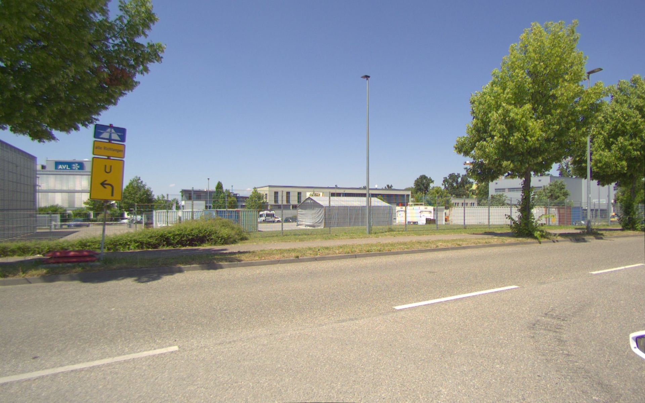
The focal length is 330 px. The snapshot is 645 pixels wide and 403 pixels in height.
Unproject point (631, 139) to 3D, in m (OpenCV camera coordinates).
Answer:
(16.75, -3.41, 18.11)

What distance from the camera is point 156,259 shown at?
713 cm

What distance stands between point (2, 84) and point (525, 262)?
11.9 meters

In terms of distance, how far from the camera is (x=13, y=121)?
22.5 feet

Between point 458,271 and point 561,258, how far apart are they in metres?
4.04

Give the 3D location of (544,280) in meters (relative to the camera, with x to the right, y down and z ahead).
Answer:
(4.30, 1.45, 6.49)

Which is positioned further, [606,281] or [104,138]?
[104,138]

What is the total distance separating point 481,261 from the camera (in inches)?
332

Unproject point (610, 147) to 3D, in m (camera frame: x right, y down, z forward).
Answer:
(16.09, -3.06, 18.63)

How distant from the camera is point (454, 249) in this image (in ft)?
34.6

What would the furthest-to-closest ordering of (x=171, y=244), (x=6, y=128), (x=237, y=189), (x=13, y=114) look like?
1. (x=237, y=189)
2. (x=171, y=244)
3. (x=6, y=128)
4. (x=13, y=114)

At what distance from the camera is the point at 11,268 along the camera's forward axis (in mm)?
5798

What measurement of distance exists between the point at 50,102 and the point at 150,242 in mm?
5548

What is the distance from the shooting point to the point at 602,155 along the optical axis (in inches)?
722

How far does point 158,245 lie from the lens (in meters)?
10.6

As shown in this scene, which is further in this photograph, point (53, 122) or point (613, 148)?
point (613, 148)

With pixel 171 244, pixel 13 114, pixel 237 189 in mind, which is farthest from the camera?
pixel 237 189

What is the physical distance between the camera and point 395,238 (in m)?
12.5

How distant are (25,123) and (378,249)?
8780mm

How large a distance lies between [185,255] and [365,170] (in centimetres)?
1050

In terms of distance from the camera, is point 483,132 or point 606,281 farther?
point 483,132

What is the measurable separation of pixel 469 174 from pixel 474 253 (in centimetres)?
760

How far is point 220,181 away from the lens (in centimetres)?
7424
